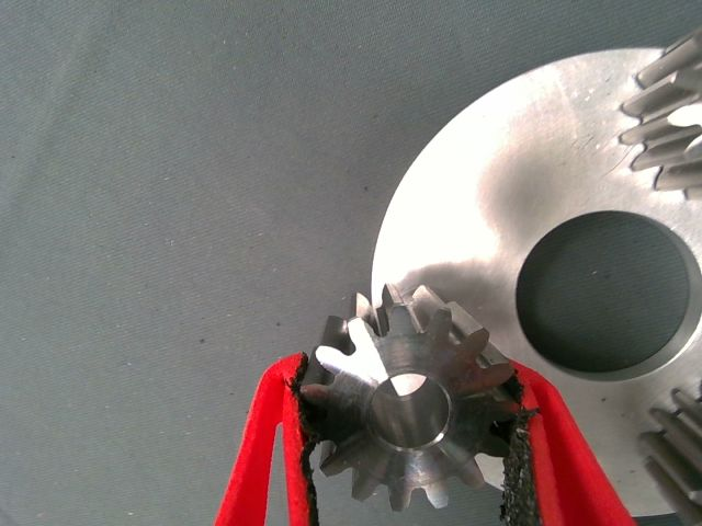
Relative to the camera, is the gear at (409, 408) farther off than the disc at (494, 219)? Nope.
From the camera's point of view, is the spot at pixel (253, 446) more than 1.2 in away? Yep.
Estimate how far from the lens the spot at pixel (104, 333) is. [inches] It's 6.2 in away.
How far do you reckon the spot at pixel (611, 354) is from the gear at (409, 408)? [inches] Roughly 3.2 in in a straight line.
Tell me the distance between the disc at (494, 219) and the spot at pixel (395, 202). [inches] approx 1.1 in
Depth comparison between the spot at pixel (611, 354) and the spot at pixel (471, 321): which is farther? The spot at pixel (611, 354) is the more distant one.
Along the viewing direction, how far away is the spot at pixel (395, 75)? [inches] Close to 5.0 in.
